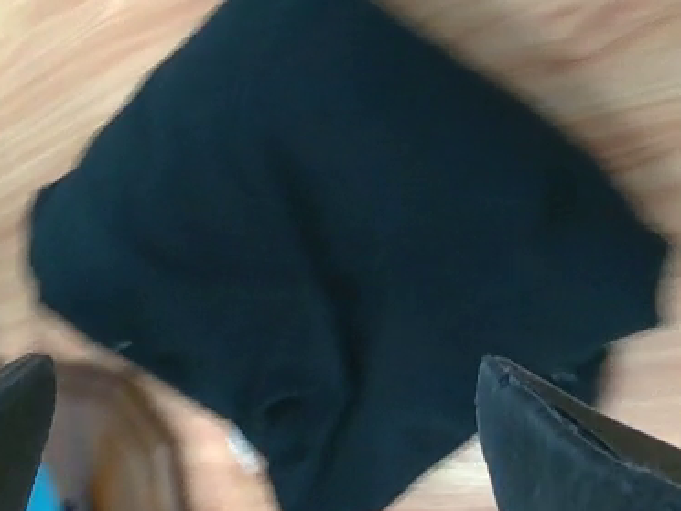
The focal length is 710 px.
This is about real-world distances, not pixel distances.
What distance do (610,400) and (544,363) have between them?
0.134 feet

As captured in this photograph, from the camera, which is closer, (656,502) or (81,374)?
(656,502)

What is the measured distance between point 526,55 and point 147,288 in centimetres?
16.3

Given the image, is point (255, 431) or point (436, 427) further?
point (255, 431)

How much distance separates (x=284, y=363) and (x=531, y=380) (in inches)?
6.21

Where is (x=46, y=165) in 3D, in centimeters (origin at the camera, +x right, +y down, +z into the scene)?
(-15.8, -4.8, 37.5)

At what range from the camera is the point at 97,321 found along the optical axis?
0.30 metres

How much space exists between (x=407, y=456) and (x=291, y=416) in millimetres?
50

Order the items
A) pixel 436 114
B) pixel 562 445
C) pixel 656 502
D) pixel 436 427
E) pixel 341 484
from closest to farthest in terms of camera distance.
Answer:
pixel 656 502 → pixel 562 445 → pixel 436 114 → pixel 436 427 → pixel 341 484

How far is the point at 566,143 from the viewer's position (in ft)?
0.73

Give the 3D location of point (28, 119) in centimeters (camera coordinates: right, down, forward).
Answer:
(-16.8, -7.3, 37.4)

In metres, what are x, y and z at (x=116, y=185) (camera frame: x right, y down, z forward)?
(-0.089, -0.028, 0.279)

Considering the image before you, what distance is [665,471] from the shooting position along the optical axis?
89 mm

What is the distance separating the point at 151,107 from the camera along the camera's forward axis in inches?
10.56

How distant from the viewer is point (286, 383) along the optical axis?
0.28 meters

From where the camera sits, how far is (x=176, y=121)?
0.26m

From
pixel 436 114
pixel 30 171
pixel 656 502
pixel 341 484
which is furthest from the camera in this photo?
pixel 30 171

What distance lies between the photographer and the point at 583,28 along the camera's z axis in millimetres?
233

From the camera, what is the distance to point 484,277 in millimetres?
227

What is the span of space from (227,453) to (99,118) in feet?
0.59

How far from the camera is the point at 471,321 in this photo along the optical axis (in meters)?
0.24

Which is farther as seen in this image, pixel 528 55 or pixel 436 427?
pixel 436 427

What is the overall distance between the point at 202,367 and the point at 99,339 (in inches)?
2.10
